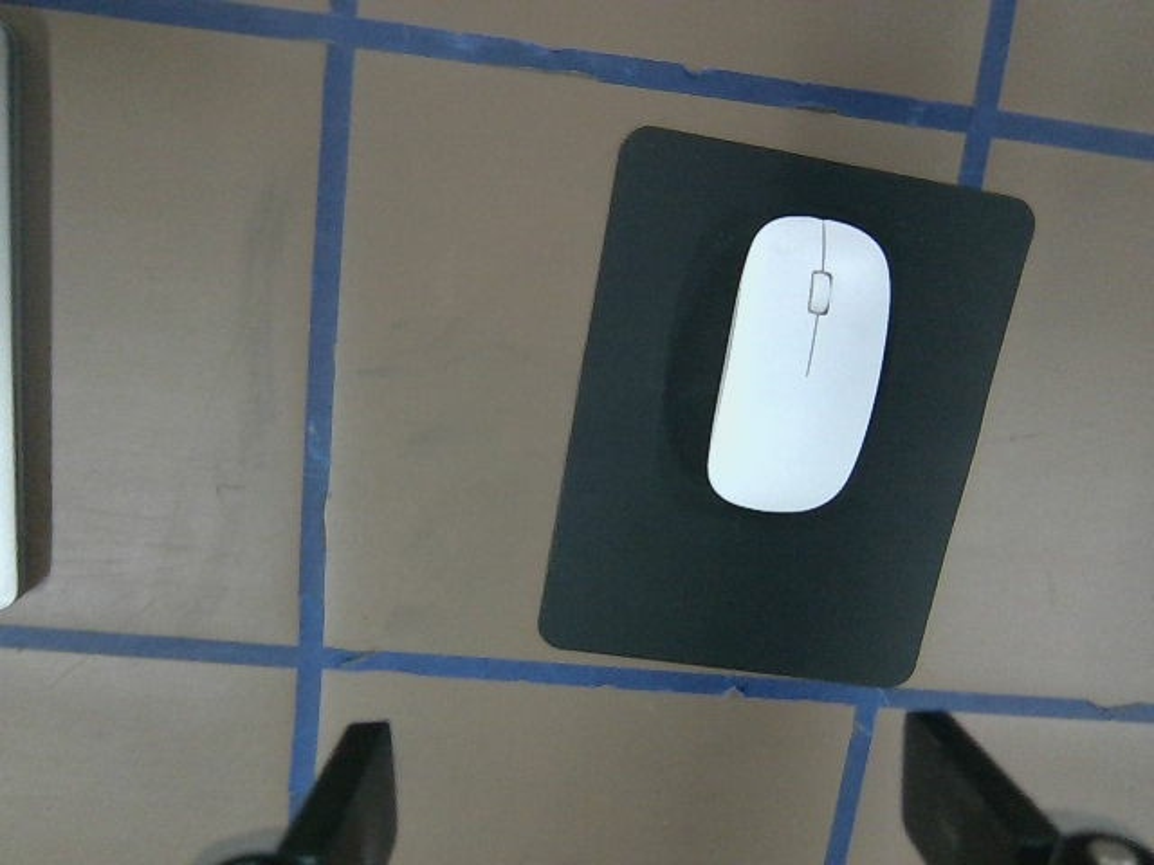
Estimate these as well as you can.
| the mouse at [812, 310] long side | 11.1cm. |
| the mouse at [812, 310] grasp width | 5.9cm. |
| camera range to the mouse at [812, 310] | 30.2cm. |
